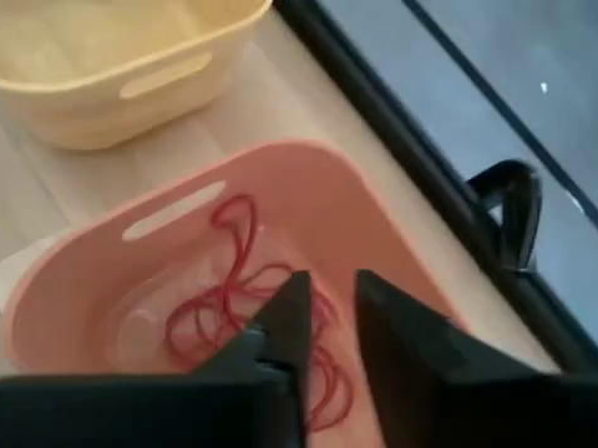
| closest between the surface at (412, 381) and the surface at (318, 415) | The surface at (412, 381). |
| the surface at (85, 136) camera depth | 20 cm. |
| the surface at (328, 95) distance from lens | 29 cm. |
